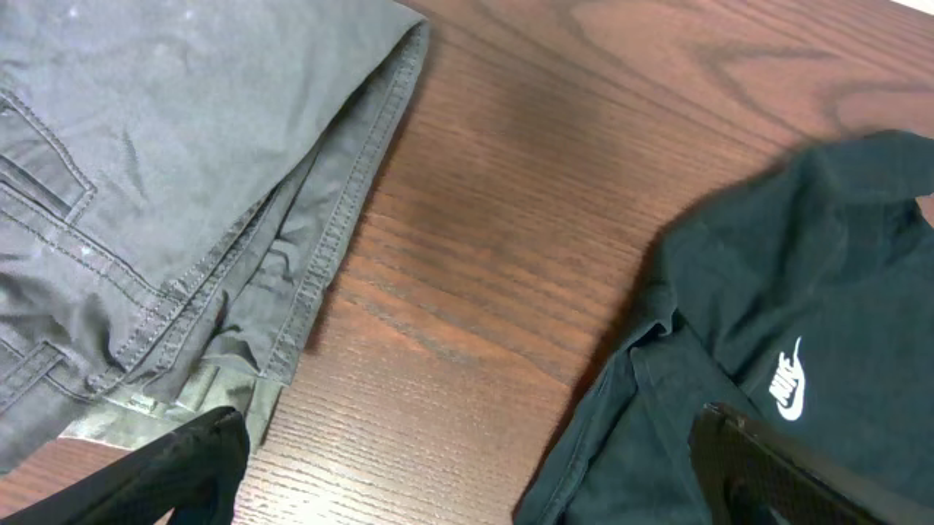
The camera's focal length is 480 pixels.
1. Is the statement 'the logo @ (785,388) is to the left of the gripper, as the camera sees it' true or false?
False.
2. To measure how far the logo @ (785,388) is from the gripper, holding the tape's zero end at the gripper, which way would the tape run as seen from the camera, left or right?
Right.
3. If you stood in front of the camera looking at it, would the black fabric @ (793,267) be on your left?
Yes.
